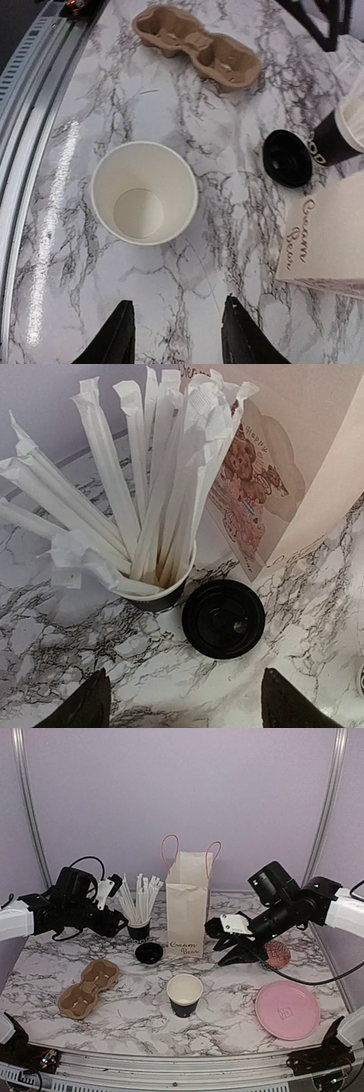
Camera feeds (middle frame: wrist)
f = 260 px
<question>Estimate how far the bag at pixel (330, 463) sits to the left or right of the gripper tips.</question>
<answer>Right 9.0 centimetres.</answer>
<question>What forward advance puts the fingertips level with the bag at pixel (330, 463)?</question>
<answer>8.3 centimetres.</answer>
<question>As viewed from the wrist camera, by how much is the bag at pixel (330, 463) above or below the gripper's line?</question>
<answer>Up 8.0 centimetres.</answer>
